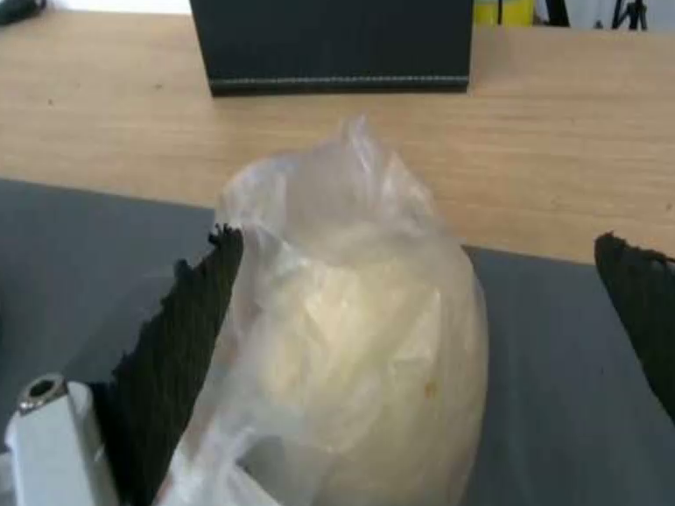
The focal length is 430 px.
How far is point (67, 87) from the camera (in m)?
0.371
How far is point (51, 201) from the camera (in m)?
0.263
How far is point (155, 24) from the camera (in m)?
0.463
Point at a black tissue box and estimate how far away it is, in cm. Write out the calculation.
Pixel: (302, 9)
Endpoints: (193, 11), (471, 11)
Apparent span = 471 - 193 = 278 px
True span ~ 19.8 cm
Depth = focal length * true span / apparent span = 430 * 19.8 / 278 = 30.6 cm
